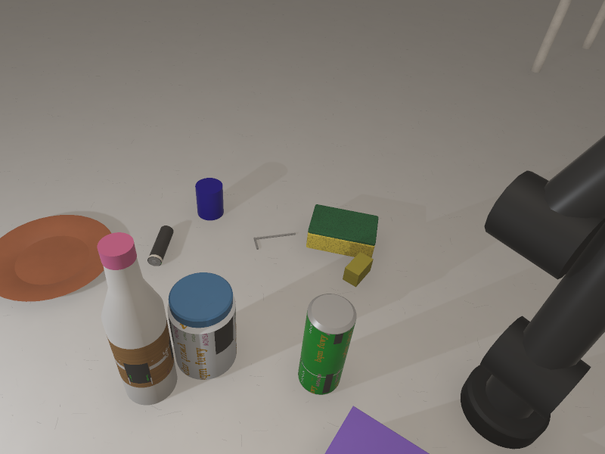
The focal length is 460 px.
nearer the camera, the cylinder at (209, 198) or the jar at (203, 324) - the jar
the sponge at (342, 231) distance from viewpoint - 721mm
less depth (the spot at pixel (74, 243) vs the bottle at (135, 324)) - the bottle at (135, 324)
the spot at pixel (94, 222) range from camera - 725mm
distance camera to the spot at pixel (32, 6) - 1452mm
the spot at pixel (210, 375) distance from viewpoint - 548mm
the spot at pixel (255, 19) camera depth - 1539mm
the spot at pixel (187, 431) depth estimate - 510mm
